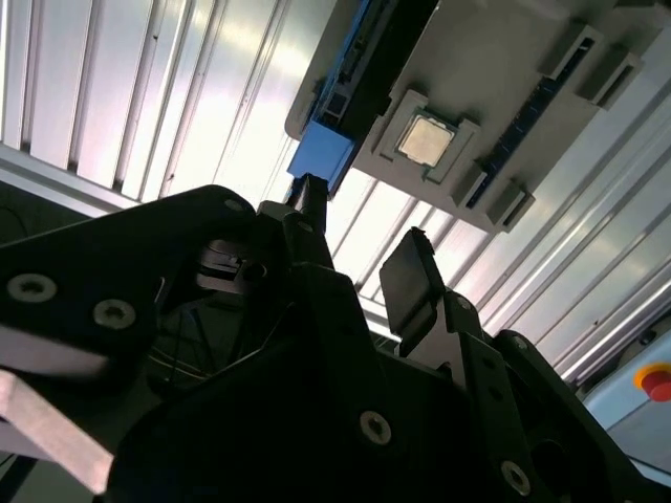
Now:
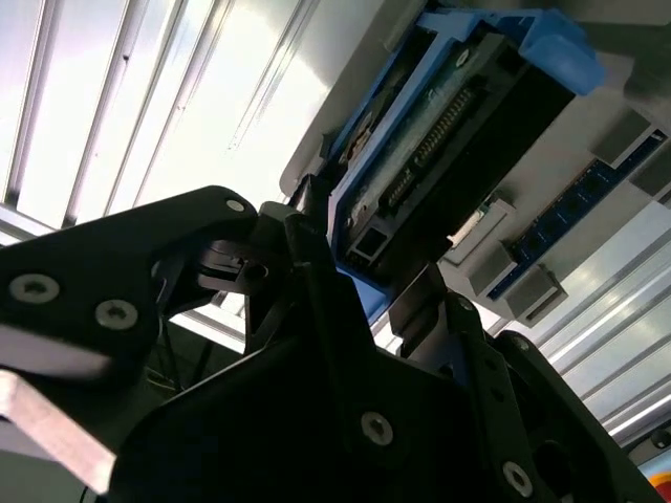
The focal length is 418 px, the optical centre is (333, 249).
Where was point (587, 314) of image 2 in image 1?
[562, 224]
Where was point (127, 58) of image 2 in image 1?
[156, 37]
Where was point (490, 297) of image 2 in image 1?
[468, 206]
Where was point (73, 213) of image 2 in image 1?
[121, 172]
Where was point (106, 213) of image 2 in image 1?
[147, 169]
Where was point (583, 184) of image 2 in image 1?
[534, 99]
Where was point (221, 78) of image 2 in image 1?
[231, 43]
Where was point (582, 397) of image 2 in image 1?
[571, 307]
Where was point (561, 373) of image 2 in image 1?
[548, 284]
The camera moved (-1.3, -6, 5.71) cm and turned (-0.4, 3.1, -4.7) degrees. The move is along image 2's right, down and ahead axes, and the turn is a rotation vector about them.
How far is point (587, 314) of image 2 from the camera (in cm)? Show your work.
Same point in image 1: (562, 224)
Lens distortion: small
With the camera's turn undone = (562, 224) rotated by (0.4, -3.1, 4.7) degrees = (535, 239)
Parallax in y = 239 - 314 = -75 px
Pixels from centre = 239 - 249 = -10 px
Depth = (focal length * move down - pixels from centre * move ahead) / parallax = (418 * (-6) - (-10) * 5.71) / (-75) = (-2508 - (-57.1)) / (-75) = -2450.9 / (-75) = 32.7 cm
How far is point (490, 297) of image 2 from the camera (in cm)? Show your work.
Same point in image 1: (468, 206)
Lens distortion: small
With the camera's turn undone = (468, 206) rotated by (0.4, -3.1, 4.7) degrees = (447, 214)
Parallax in y = 214 - 297 = -83 px
Pixels from centre = 214 - 249 = -35 px
Depth = (focal length * move down - pixels from centre * move ahead) / parallax = (418 * (-6) - (-35) * 5.71) / (-83) = (-2508 - (-199.85)) / (-83) = -2308.15 / (-83) = 27.8 cm
